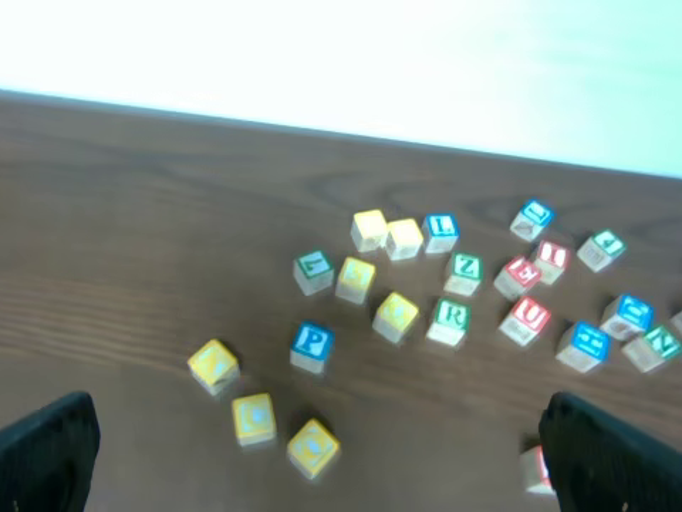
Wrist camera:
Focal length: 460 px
Is the spot at (681, 70) at a shallower depth than the spot at (671, 428)?

No.

Estimate the true distance between the spot at (593, 452) and the spot at (290, 113). Report lengths in cm.

57.4 cm.

Please estimate how far the spot at (154, 371) lies from the spot at (681, 70). Report lengths in cm.

62.7 cm.

Measure the spot at (7, 441) to the spot at (22, 226), straight line. Report lengths in cm.

50.2 cm.

The spot at (290, 113): less than 28 cm from camera?

No.

Work out how far the spot at (22, 226) is from the camera's viewpoint. Report lengths in cm.

47.4 cm.

How far is the spot at (593, 452) from me, looking through this camera? Report lengths in cm.

7.8 cm.

is the spot at (7, 441) further away than 14 cm from cam

No.

